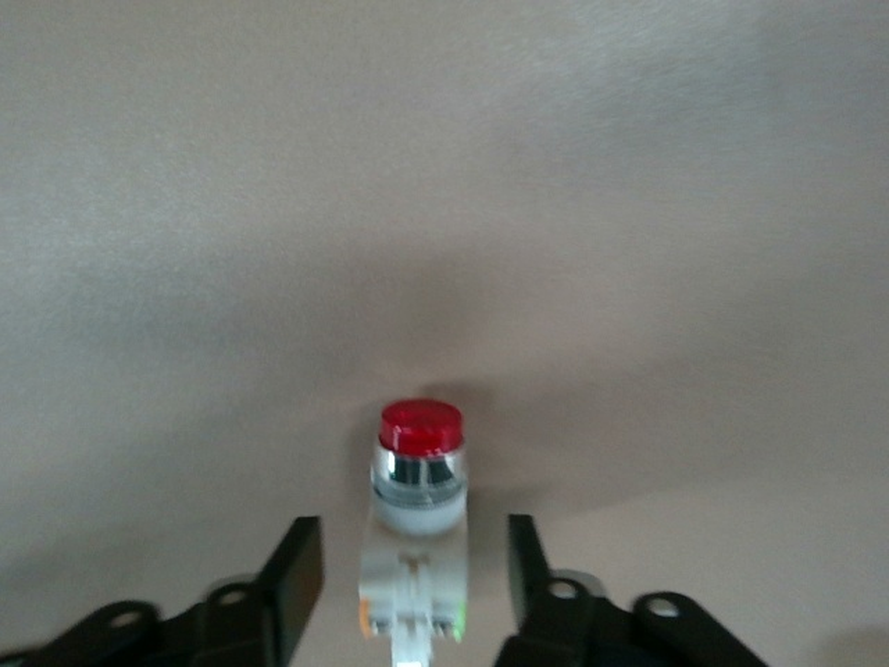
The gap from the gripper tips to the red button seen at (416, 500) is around 26 mm.
